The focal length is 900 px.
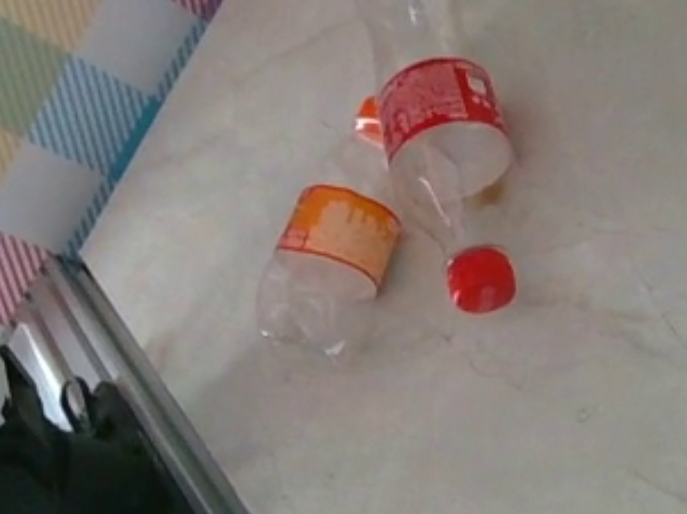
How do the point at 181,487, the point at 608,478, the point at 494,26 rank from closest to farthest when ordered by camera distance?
1. the point at 608,478
2. the point at 494,26
3. the point at 181,487

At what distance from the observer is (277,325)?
467 millimetres

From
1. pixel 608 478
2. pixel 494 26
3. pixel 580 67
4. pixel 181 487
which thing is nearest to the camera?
pixel 608 478

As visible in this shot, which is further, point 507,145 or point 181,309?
point 181,309

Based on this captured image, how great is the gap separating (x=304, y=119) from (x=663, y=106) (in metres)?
0.269

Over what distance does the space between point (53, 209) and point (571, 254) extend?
0.556m

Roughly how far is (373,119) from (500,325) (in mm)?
144

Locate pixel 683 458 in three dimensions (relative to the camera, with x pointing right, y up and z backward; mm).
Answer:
(131, -77, -354)

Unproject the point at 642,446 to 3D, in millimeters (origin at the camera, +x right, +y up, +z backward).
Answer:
(120, -76, -367)

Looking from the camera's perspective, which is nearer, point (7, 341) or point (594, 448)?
point (594, 448)

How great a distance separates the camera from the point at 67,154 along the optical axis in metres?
0.814

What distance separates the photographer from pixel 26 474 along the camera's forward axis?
0.507 m

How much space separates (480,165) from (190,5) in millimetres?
463

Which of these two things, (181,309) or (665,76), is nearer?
(665,76)

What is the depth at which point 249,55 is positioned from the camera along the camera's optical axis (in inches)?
27.71

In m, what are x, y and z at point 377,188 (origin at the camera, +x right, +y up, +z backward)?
(0.020, 0.042, -0.537)

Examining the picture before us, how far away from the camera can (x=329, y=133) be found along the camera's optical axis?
59.1 centimetres

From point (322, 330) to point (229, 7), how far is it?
15.50 inches

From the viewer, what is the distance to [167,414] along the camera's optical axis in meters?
0.613

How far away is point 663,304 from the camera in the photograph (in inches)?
15.01

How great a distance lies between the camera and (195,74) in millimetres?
759

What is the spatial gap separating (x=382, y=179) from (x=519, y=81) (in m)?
0.102

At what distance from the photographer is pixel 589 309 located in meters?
0.405
